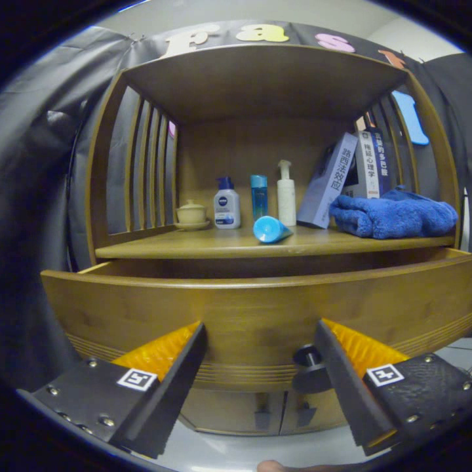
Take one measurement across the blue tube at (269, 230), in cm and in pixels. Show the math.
Actual span ≈ 3.9 cm
Edge pixels: (257, 219), (281, 241)
Apparent span = √((281 − 257)² + (241 − 219)²) = 33 px
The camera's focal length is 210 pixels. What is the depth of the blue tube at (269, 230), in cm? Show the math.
Depth = focal length × actual span ÷ apparent span = 210 × 3.9 ÷ 33 = 24.8 cm
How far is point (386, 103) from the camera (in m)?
0.322
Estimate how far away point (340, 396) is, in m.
0.074
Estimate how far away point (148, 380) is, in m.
0.062
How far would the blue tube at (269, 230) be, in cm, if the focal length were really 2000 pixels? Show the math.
Depth = focal length × actual span ÷ apparent span = 2000 × 3.9 ÷ 33 = 236.4 cm
